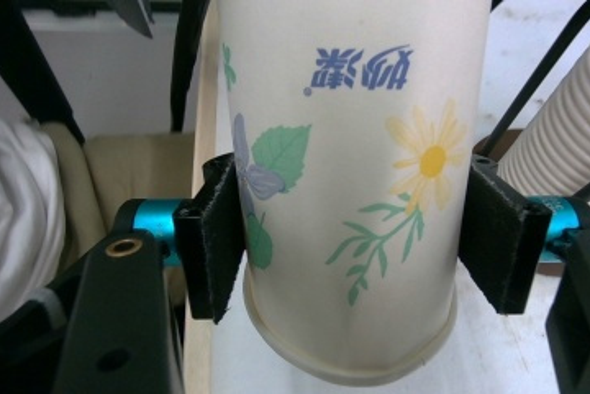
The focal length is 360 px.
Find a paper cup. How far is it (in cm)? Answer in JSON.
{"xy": [353, 73], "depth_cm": 6.6}
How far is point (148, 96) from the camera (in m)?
1.12
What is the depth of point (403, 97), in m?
0.07
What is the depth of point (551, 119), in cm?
17.3
